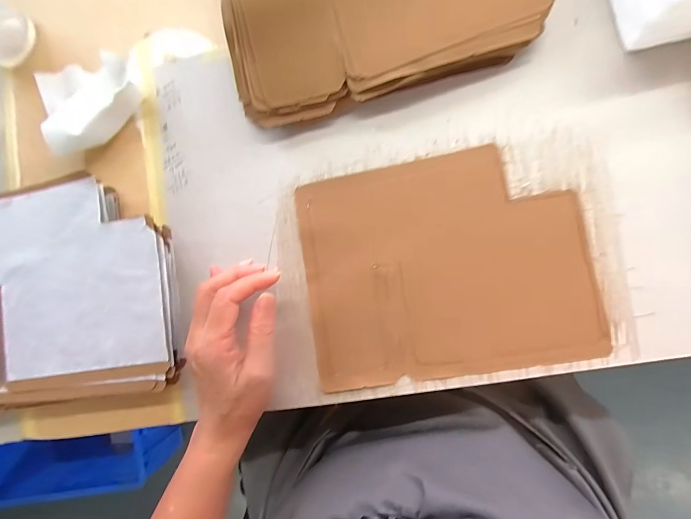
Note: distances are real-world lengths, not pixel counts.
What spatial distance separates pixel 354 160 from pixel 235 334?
0.188 metres

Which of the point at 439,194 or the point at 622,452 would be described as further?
the point at 622,452

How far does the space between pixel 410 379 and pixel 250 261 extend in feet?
0.584

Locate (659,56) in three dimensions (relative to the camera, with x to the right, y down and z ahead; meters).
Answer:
(0.269, -0.174, 0.278)

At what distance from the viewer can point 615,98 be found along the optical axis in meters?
0.280

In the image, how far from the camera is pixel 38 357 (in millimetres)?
295

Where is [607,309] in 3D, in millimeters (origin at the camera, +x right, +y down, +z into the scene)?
(218, 42, 270)

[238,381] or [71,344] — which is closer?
[238,381]

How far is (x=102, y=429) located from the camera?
343 mm

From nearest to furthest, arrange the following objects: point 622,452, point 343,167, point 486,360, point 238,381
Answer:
point 238,381 → point 486,360 → point 343,167 → point 622,452

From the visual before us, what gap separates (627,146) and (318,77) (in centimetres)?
27.5

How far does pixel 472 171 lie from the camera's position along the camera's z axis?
294mm

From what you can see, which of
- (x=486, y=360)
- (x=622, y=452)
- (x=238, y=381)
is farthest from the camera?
(x=622, y=452)

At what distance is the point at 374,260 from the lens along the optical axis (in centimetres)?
29.7

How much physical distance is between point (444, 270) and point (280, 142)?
0.198m

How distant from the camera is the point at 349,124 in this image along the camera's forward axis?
1.019 feet

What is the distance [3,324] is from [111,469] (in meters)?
1.078

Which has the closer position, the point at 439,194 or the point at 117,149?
the point at 439,194

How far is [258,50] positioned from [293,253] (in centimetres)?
17.9

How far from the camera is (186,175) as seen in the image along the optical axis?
1.079ft

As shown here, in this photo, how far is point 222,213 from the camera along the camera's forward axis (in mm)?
321

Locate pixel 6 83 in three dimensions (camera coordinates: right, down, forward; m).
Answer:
(-0.377, -0.195, 0.361)

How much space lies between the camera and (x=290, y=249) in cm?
31.0
